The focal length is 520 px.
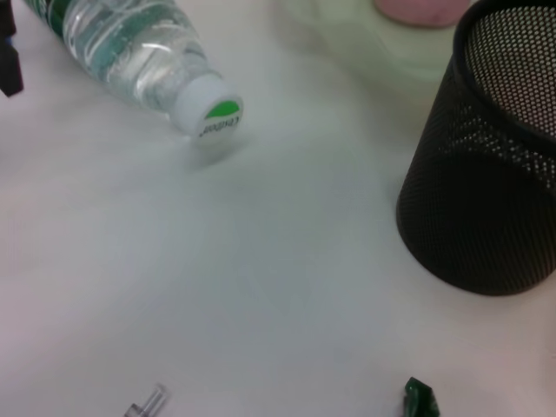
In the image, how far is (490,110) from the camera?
0.17 meters

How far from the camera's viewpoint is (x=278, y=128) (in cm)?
29.8

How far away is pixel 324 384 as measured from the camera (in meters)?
0.22

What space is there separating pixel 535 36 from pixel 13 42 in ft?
0.97

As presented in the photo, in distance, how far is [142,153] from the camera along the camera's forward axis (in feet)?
0.94

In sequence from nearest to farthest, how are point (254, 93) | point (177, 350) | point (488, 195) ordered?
1. point (488, 195)
2. point (177, 350)
3. point (254, 93)

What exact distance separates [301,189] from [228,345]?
0.294 ft

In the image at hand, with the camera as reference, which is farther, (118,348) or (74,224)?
(74,224)

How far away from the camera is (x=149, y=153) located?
11.24 inches

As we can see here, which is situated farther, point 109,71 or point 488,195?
point 109,71

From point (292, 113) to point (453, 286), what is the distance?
0.13 meters

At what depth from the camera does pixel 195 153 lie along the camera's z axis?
11.27 inches

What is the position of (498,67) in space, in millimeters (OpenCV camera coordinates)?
(91, -60, 224)

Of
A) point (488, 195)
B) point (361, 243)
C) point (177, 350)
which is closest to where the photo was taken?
point (488, 195)

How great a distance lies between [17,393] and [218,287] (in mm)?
90

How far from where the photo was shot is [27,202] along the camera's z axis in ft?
0.87

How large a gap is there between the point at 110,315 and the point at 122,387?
32mm

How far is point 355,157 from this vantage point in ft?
0.94

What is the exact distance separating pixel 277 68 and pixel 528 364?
212 mm

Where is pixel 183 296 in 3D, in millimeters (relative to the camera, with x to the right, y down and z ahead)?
(-45, 39, 238)

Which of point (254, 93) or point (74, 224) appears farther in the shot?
point (254, 93)

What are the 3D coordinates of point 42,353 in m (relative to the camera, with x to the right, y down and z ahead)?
(-0.101, 0.060, 0.223)

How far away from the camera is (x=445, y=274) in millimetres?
242
